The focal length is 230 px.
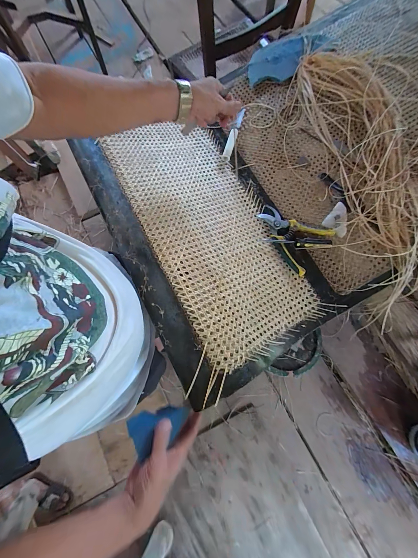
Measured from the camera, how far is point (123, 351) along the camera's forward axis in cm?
29.4

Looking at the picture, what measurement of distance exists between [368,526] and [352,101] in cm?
164.7

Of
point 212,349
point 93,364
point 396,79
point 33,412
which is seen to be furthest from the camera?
point 396,79

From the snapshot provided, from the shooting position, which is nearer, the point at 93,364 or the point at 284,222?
the point at 93,364

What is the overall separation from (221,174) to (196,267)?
0.30 meters

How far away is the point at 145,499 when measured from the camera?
1.058ft

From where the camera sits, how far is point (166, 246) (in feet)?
1.50

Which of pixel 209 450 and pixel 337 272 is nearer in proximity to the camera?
pixel 337 272

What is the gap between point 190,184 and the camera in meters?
0.55

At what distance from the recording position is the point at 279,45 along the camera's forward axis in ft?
2.23

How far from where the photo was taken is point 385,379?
1.15 meters

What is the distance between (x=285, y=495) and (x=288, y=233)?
1.23 metres

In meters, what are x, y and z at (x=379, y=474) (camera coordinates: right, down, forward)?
(0.806, 0.923, 1.062)

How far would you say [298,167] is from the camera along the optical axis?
0.60 meters

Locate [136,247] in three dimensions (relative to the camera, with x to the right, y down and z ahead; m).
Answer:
(-0.147, -0.064, 0.458)

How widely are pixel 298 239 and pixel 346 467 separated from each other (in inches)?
47.17

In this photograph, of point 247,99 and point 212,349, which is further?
point 247,99

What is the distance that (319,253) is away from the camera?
0.55 meters

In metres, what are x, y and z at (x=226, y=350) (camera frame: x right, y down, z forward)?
(0.032, 0.129, 0.408)

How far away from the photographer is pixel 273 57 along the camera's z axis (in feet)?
2.19

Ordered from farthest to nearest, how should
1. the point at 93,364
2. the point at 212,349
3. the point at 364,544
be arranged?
the point at 364,544
the point at 212,349
the point at 93,364

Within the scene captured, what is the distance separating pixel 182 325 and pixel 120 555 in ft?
4.09

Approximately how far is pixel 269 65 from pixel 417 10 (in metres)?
0.48
